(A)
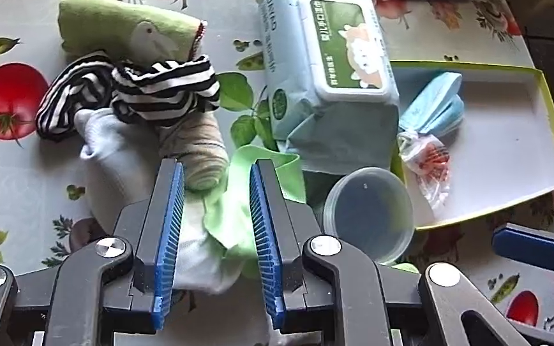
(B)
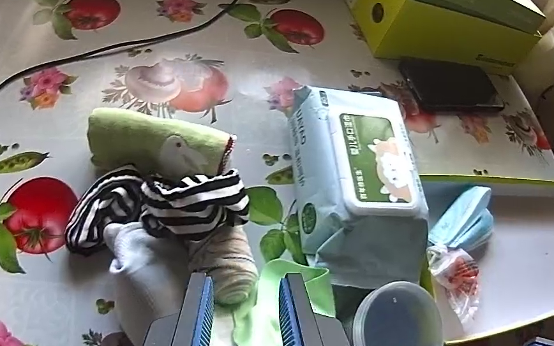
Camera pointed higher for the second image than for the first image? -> yes
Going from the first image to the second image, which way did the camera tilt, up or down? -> up
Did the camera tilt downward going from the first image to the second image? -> no
